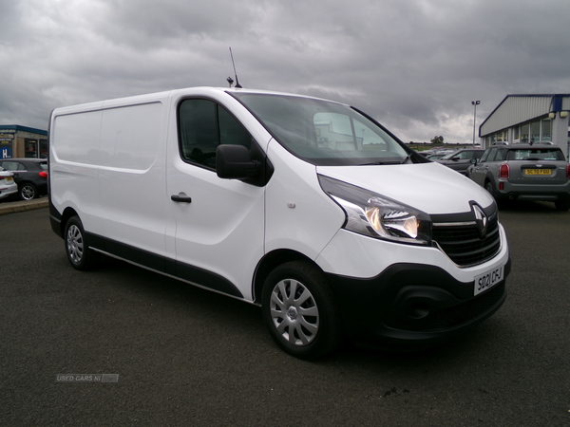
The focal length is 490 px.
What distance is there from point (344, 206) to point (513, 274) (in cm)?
333

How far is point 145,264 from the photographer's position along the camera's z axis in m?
4.55

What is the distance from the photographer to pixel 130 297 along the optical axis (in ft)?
15.8

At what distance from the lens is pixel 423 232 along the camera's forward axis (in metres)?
2.92

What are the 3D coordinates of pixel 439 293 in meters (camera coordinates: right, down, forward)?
(0.90, 0.47, 2.88)

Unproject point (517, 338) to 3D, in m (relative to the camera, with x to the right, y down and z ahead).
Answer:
(1.73, 0.93, 3.67)

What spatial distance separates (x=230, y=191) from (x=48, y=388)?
1.72 meters

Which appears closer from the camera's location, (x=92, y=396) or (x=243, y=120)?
(x=92, y=396)

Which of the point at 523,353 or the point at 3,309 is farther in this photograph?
the point at 3,309

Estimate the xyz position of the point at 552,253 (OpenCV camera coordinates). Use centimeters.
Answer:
(358, 54, 661)

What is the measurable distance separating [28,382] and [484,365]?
2908 millimetres

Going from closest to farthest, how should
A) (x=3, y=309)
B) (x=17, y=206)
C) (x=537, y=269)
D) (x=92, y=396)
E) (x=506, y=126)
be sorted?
(x=92, y=396)
(x=3, y=309)
(x=537, y=269)
(x=17, y=206)
(x=506, y=126)

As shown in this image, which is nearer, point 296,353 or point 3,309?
point 296,353

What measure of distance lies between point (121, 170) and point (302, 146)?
2.10 meters

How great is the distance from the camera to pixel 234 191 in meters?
3.60

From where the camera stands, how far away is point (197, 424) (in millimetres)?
2607

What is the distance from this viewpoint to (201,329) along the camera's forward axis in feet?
12.9

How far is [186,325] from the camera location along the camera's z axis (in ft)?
13.2

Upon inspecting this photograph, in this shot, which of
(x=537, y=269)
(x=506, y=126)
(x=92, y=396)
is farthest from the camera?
(x=506, y=126)

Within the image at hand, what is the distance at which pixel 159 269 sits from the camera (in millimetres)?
4395

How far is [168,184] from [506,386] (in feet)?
9.52

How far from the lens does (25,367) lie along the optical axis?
326 cm

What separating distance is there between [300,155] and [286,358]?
1.40 meters
